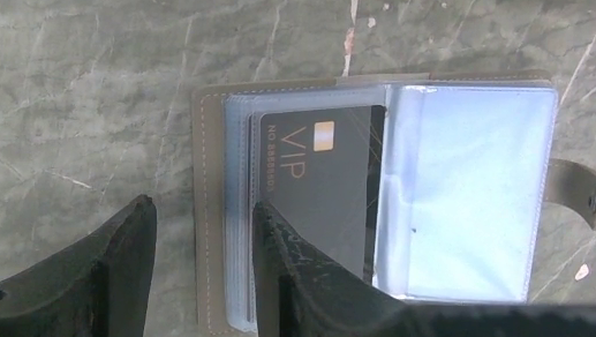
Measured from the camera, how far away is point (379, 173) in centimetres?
21.0

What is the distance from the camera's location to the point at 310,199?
197mm

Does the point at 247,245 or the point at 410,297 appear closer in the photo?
the point at 247,245

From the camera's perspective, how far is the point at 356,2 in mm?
199

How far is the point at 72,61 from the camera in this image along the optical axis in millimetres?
156

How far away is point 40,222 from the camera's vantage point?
165 mm

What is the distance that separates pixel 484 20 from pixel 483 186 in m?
0.07

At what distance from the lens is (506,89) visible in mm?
214

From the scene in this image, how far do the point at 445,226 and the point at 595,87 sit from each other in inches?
4.66

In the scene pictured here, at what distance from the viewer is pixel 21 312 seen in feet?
0.20

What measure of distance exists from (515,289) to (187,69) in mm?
168

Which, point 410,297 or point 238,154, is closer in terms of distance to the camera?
point 238,154

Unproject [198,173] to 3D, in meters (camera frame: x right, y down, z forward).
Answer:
(-0.038, 0.002, 0.187)

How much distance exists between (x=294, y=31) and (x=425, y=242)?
0.355ft

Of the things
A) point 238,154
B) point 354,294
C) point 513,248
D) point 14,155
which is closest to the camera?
point 354,294

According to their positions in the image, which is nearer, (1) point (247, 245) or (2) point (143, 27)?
(2) point (143, 27)

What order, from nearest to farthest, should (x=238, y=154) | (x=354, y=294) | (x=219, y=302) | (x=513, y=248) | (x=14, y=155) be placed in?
(x=354, y=294)
(x=14, y=155)
(x=238, y=154)
(x=219, y=302)
(x=513, y=248)

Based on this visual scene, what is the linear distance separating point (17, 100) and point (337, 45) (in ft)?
0.40

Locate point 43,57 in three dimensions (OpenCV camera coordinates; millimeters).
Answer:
(-83, -36, 152)

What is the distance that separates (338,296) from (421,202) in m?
0.15

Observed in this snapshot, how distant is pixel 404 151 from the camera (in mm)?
215

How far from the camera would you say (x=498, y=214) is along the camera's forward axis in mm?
225

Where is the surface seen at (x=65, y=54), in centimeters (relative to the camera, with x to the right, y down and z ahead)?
(-7.7, -3.8, 15.5)
